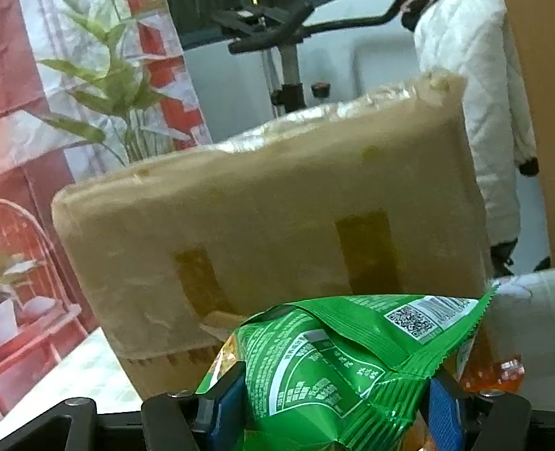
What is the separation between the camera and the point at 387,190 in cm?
23.1

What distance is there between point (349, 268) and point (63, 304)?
951mm

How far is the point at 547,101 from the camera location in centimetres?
52.1

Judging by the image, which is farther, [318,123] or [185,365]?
[185,365]

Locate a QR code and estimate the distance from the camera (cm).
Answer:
[414,322], 13.6 cm

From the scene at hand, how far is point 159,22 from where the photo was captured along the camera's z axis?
1127 mm

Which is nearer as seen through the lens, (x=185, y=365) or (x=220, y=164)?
(x=220, y=164)

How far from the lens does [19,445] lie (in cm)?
7.3

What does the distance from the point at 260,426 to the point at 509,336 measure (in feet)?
1.037

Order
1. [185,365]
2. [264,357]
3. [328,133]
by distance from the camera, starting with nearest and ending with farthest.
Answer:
[264,357], [328,133], [185,365]

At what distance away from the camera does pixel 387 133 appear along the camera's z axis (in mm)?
221

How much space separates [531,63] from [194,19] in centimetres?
145.4

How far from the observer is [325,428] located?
10.6 cm

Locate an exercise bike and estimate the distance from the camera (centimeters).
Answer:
(289, 31), 97.5 centimeters

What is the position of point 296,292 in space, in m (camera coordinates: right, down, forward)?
(0.010, 0.039, 0.271)

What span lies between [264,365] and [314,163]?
134 millimetres

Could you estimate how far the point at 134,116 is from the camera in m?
1.113

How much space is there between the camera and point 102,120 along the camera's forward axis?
3.490ft

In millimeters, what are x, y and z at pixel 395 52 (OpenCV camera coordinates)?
(336, -519, 1310)
